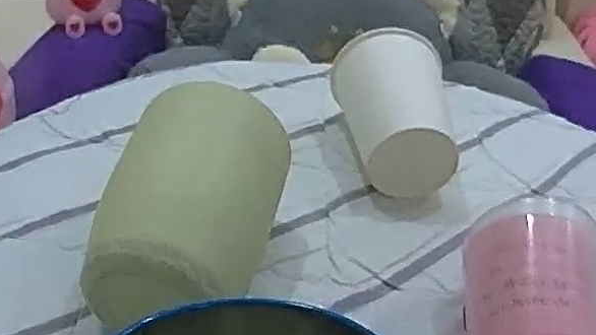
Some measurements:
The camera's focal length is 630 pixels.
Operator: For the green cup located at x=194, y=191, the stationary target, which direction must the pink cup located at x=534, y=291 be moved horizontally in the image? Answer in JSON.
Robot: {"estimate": "left"}
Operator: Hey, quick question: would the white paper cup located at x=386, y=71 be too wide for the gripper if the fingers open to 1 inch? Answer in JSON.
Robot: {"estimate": true}
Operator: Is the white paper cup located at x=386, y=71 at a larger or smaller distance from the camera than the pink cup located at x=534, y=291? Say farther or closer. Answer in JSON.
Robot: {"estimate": "farther"}
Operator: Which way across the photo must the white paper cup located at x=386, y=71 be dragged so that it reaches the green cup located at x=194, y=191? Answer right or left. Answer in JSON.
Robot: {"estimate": "left"}
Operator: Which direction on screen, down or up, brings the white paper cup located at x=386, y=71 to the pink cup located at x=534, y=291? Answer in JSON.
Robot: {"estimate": "down"}
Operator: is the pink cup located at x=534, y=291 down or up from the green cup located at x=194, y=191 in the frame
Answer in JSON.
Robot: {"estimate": "down"}
